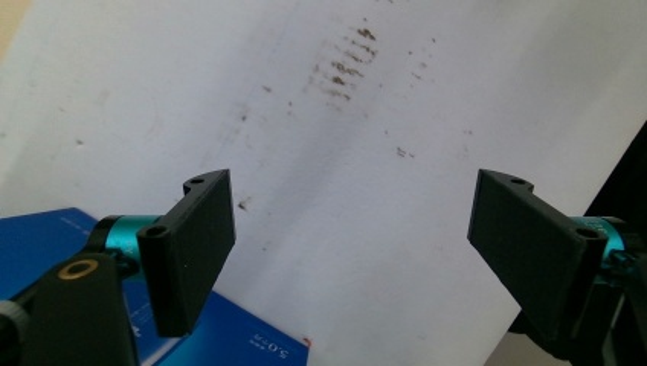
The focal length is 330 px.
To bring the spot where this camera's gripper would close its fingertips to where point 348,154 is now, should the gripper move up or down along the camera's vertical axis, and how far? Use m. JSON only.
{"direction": "up", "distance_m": 0.026}

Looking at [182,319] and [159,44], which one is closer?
[182,319]

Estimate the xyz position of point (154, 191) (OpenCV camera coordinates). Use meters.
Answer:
(-0.149, 0.007, 0.291)

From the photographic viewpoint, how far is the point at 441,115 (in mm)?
280

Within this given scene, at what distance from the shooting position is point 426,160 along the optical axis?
28.3cm

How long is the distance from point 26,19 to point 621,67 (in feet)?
1.660

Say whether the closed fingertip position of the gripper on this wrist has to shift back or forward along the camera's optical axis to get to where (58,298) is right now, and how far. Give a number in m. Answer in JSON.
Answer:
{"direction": "back", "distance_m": 0.055}

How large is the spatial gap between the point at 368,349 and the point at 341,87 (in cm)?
23.3

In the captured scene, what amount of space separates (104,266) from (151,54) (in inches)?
10.77

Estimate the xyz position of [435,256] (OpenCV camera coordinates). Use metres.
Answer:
(0.098, 0.065, 0.289)

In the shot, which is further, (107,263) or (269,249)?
(269,249)

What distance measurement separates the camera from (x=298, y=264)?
29.3cm

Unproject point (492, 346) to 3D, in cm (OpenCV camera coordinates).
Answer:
(15.1, 14.7, 29.4)

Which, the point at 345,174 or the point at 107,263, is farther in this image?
the point at 345,174

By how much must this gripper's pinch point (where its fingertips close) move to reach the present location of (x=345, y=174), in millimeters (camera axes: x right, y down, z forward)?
(9, -9, 174)

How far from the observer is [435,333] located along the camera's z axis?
294mm

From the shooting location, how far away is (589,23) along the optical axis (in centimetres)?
27.2

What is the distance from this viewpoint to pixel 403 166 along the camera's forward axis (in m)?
0.284

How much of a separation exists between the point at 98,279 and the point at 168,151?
0.250m

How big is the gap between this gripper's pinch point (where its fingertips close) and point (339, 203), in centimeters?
17.7

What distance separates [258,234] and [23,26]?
0.888 feet

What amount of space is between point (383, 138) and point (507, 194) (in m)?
0.197

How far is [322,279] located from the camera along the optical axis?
29.3 cm

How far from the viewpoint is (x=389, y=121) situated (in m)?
0.282

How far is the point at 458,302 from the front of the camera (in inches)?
11.48
